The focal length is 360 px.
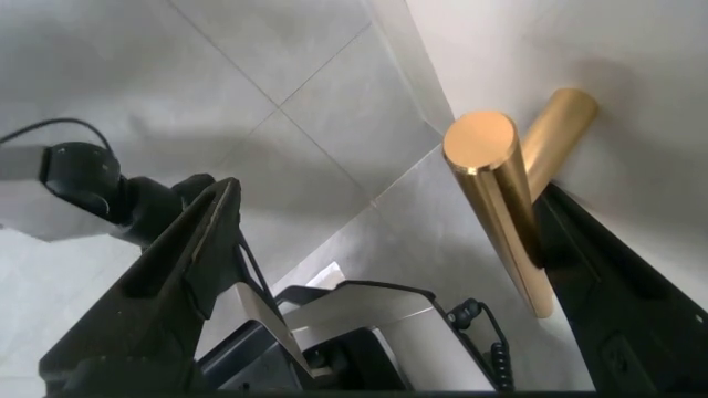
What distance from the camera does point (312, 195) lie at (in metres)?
0.859

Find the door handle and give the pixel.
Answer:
(509, 210)

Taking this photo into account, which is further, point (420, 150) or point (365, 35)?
point (420, 150)

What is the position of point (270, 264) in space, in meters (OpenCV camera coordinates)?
(-0.215, 0.176, 0.951)

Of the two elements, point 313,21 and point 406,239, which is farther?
point 406,239

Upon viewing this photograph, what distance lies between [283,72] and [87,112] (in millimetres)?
306

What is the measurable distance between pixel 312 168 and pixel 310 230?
0.201m

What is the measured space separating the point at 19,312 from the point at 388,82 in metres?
0.842

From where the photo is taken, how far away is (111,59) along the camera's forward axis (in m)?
0.506

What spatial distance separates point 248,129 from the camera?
67.8cm

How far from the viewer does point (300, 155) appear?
2.516ft

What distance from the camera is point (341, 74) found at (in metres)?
0.662

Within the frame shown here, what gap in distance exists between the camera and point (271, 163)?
752 mm

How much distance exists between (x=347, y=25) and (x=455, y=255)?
1.579ft

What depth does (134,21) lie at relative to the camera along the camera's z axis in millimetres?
483

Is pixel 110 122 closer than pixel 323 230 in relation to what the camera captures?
Yes

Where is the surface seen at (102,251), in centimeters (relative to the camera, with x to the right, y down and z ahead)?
(-48.3, 10.4, 69.3)

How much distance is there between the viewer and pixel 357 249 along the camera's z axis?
0.921m
